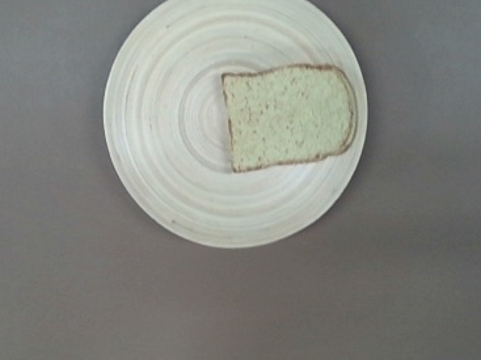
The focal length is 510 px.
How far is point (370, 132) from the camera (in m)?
0.612
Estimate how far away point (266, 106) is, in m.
0.584
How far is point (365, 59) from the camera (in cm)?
59.5
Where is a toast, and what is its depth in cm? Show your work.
Location: (288, 115)
Endpoints: (228, 123), (355, 107)
Apparent size = sqrt((355 - 228)^2 + (123 - 107)^2) = 128 px
True size: about 14.4 cm
Distance from the camera = focal length * true size / apparent size = 510 * 14.4 / 128 = 57.4 cm
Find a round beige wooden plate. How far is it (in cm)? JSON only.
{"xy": [168, 132], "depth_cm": 62.3}
